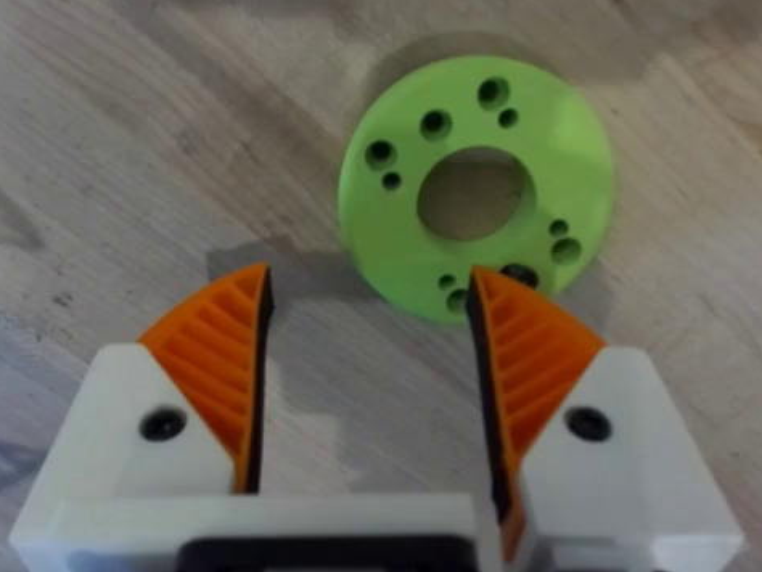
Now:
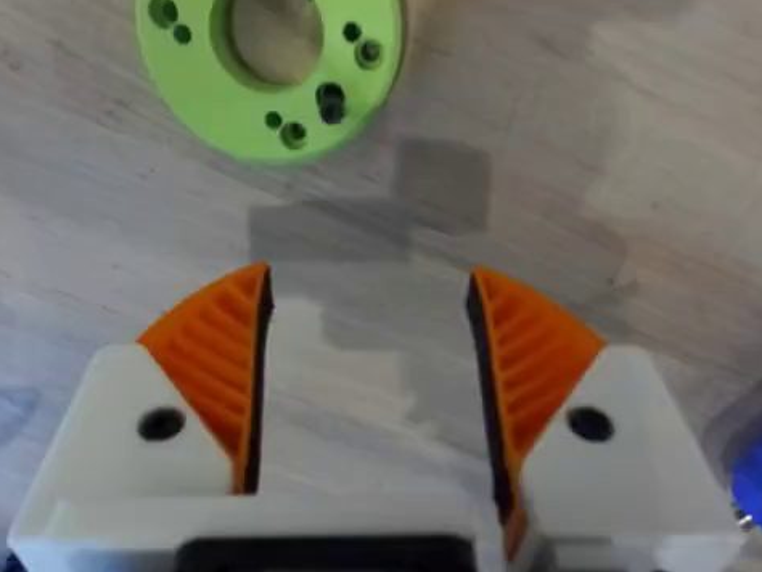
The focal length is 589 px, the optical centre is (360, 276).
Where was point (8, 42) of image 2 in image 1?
[192, 124]
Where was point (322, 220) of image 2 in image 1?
[431, 383]
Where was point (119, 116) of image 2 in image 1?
[275, 230]
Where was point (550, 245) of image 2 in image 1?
hidden
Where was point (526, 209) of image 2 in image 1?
hidden
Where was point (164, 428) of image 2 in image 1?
on the gripper
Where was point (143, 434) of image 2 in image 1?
on the gripper
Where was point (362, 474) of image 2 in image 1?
out of view
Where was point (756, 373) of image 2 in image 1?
out of view
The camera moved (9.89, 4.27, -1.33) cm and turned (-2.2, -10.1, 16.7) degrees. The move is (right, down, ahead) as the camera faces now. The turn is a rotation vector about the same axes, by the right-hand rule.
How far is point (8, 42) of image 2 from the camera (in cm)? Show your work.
Same point in image 1: (192, 124)
Lens distortion: small
Without the rotation = (192, 124) rotated by (2.2, 10.1, -16.7) degrees = (259, 145)
Shift in x = 259 − 8 = 251 px
Pixels from centre = 259 − 360 = -101 px
Depth = (focal length × move right − pixels from centre × move ahead) ÷ shift = (589 × 9.89 − (-101) × (-1.33)) ÷ 251 = (5825.21 − 134.33) ÷ 251 = 5690.88 ÷ 251 = 22.7 cm
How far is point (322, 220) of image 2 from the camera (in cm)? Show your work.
Same point in image 1: (431, 383)
Lens distortion: small
Without the rotation = (431, 383) rotated by (2.2, 10.1, -16.7) degrees = (564, 323)
Shift in x = 564 − 322 = 242 px
Pixels from centre = 564 − 360 = 204 px
Depth = (focal length × move right − pixels from centre × move ahead) ÷ shift = (589 × 9.89 − 204 × (-1.33)) ÷ 242 = (5825.21 − (-271.32)) ÷ 242 = 6096.53 ÷ 242 = 25.2 cm
